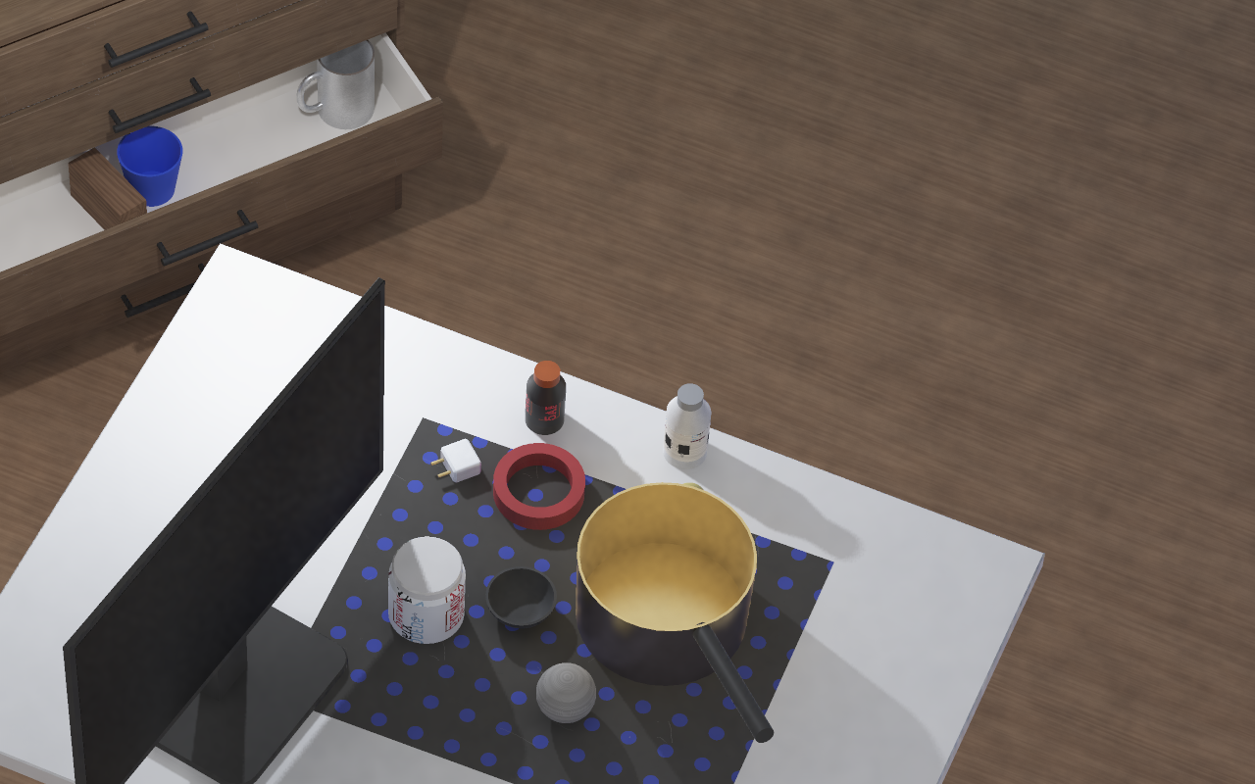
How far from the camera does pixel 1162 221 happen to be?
6.687m

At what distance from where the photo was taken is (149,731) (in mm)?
4936

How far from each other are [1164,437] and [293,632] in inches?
67.64

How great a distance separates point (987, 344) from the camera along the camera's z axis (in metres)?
6.539

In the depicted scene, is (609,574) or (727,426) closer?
(609,574)

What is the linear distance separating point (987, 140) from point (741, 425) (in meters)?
0.644

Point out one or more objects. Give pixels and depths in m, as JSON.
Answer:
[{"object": "bowl", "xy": [521, 597], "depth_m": 5.222}, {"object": "ball", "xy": [566, 693], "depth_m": 5.080}]

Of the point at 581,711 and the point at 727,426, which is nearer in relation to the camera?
the point at 581,711

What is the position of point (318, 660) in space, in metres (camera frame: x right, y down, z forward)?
(-0.344, 0.298, 5.152)

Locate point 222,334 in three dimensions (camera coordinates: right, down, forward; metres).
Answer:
(-0.475, -0.067, 5.427)

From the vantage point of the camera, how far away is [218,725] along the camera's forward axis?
16.715 feet

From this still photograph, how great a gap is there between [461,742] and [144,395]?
1.959ft

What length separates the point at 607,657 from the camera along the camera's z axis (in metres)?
5.158

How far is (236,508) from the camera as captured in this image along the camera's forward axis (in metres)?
4.852

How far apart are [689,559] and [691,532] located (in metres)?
0.034

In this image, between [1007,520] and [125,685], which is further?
[1007,520]

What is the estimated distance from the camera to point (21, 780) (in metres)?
6.038

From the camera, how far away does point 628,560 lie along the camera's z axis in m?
5.259
